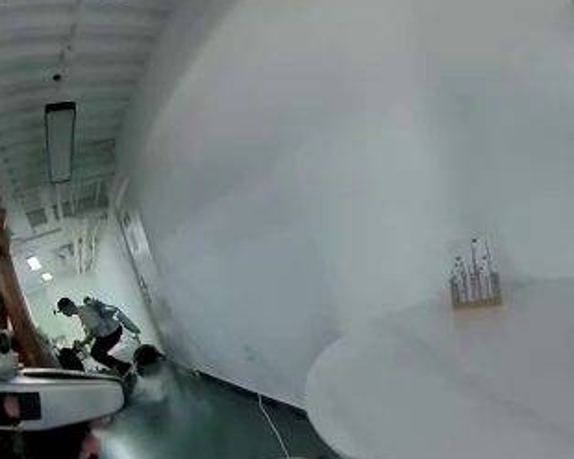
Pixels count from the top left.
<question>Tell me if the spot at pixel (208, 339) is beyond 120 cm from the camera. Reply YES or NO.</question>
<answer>YES</answer>
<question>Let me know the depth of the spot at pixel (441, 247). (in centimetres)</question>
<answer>Roughly 69.9 cm</answer>
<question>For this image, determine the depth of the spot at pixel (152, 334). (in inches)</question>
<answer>Roughly 144.0 in</answer>
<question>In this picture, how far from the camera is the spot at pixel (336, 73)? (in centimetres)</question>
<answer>Roughly 88.1 cm</answer>
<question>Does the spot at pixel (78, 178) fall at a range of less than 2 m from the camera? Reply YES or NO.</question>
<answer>NO</answer>
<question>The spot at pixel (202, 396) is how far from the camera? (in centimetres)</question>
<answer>Roughly 205.1 cm</answer>
